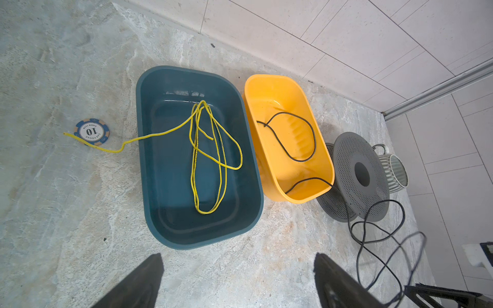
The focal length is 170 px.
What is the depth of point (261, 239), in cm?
31.8
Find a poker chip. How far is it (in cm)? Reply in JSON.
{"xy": [91, 130], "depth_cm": 24.8}
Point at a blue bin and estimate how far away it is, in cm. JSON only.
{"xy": [172, 88], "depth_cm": 28.9}
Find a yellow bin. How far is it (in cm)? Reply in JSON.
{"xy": [274, 94], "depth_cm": 41.6}
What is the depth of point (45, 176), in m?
0.215
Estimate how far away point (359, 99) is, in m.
0.663
